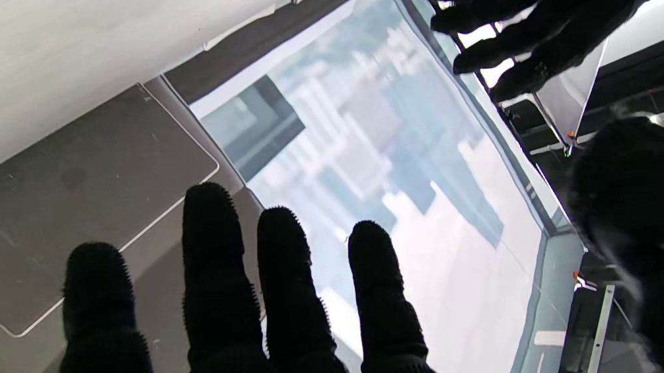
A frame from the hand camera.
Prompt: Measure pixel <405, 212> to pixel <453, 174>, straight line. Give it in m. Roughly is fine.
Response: 0.21

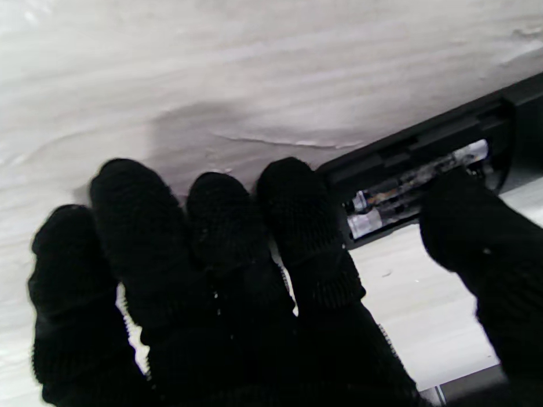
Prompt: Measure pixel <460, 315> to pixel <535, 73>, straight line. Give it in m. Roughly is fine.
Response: 0.18

